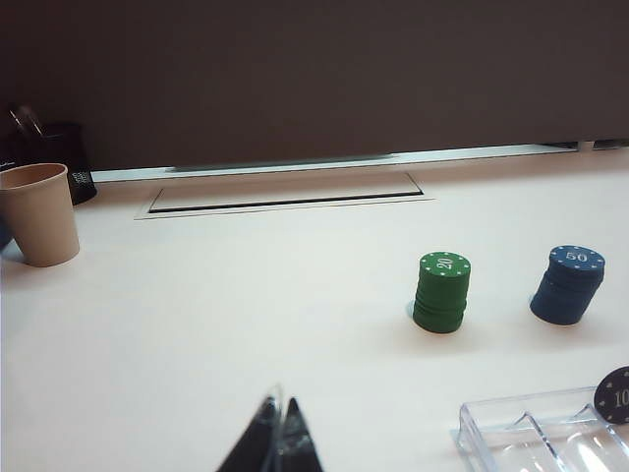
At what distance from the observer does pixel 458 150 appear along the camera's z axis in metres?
0.749

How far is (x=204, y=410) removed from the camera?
0.295 m

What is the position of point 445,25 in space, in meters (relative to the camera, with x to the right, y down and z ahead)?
(0.170, -0.294, 0.623)

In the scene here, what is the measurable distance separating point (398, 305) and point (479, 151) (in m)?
0.462

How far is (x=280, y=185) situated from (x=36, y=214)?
1.039ft

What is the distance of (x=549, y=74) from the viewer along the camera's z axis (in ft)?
2.200

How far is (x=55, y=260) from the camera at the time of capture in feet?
1.548

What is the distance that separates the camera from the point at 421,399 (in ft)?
0.971

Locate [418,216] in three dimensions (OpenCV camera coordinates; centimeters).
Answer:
(11.7, -2.5, 54.7)

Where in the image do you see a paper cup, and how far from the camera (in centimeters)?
(39,212), 43.8 centimeters

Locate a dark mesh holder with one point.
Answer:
(58, 157)

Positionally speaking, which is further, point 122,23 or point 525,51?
point 525,51

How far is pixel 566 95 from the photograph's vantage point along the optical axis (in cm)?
69.0

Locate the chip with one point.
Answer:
[617, 394]

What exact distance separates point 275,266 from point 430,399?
21.4 cm

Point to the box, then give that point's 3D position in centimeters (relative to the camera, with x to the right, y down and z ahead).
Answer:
[512,438], at (11.3, 11.9, 26.6)

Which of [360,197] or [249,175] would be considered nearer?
[360,197]

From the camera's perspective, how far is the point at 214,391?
309mm

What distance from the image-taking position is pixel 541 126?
0.710m

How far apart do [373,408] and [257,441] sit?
0.744 feet

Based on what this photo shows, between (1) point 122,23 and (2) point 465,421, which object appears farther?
(1) point 122,23
